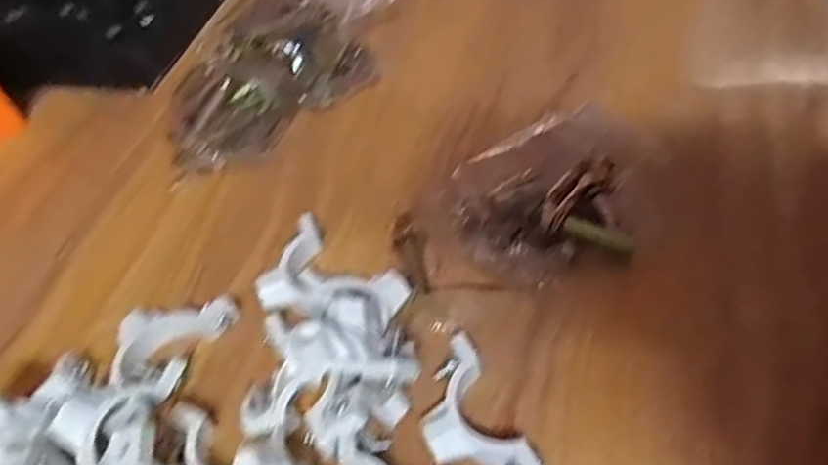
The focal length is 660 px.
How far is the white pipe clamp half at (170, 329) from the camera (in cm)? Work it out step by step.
Endpoints: (116, 336), (239, 317)
Actual size ≈ 7.1 cm
Apparent size = sqrt((239 - 116)^2 + (336 - 317)^2) = 124 px
Distance = focal length * actual size / apparent size = 660 * 7.1 / 124 = 37.8 cm
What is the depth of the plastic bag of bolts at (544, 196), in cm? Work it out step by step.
Endpoints: (441, 200), (645, 200)
Actual size ≈ 12.4 cm
Apparent size = 645 - 441 = 204 px
Distance = focal length * actual size / apparent size = 660 * 12.4 / 204 = 40.1 cm
